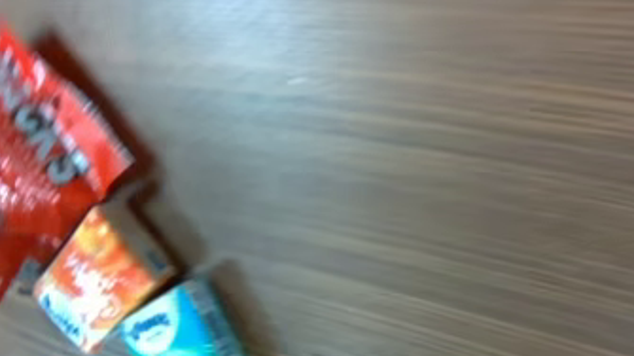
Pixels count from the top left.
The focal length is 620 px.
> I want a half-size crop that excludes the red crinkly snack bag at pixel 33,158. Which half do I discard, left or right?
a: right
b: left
b
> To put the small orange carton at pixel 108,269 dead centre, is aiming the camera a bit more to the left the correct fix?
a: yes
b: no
a
